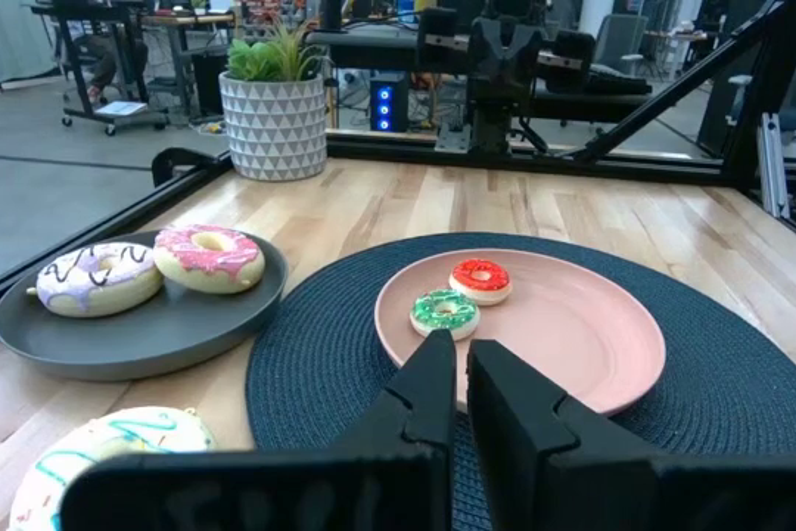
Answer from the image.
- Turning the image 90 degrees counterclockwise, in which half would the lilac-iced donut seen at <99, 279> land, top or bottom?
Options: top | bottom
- bottom
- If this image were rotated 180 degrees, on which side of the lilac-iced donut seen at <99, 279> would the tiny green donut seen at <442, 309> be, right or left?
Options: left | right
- left
